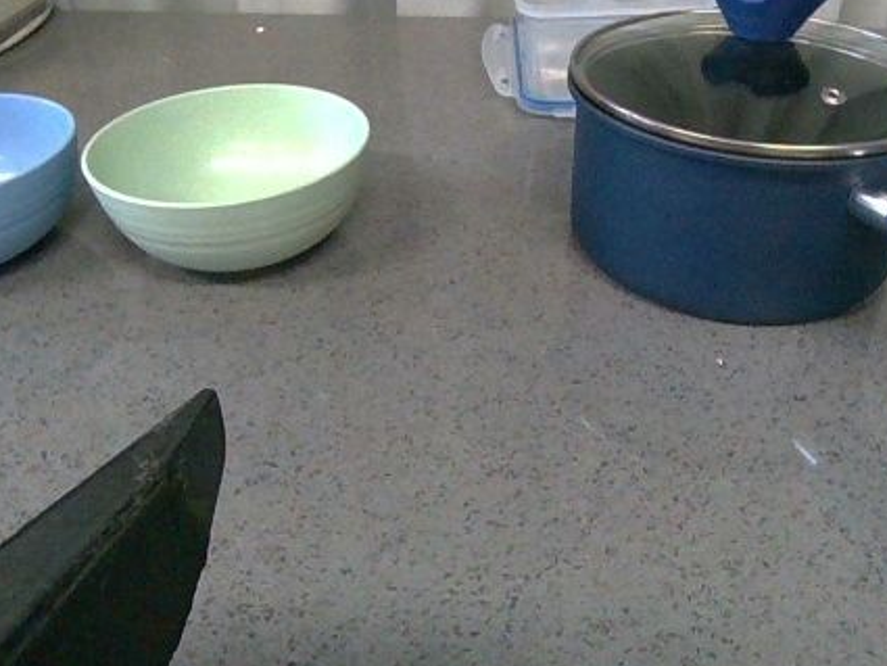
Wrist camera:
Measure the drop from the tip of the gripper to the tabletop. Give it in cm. 15.5 centimetres.
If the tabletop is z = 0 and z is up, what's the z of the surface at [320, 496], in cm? 0.0 centimetres.
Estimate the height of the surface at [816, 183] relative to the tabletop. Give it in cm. 7.5 centimetres.
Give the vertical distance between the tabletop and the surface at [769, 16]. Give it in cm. 12.1 centimetres.
